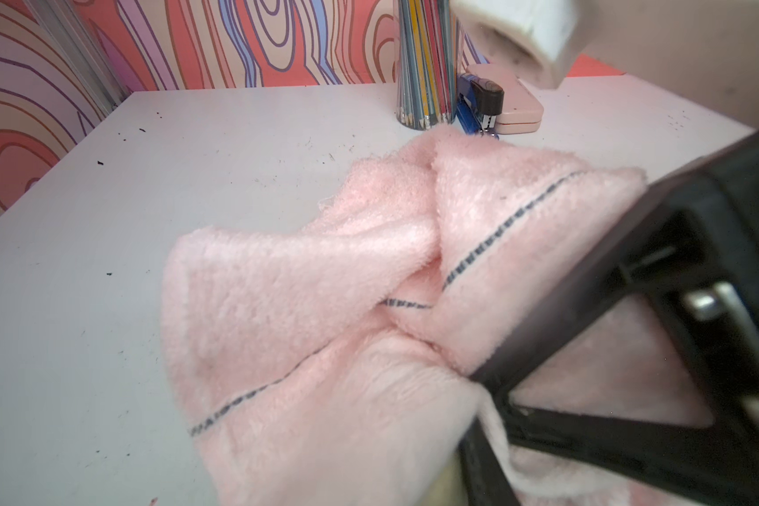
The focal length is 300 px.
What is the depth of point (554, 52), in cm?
7.7
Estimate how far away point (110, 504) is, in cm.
15.3
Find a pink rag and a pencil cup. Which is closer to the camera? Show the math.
Pink rag: pixel (315, 395), depth ≈ 9.0 cm
Pencil cup: pixel (425, 69), depth ≈ 35.3 cm
Compare the depths: 9.0 < 35.3
Answer: pink rag
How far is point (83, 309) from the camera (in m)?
0.22
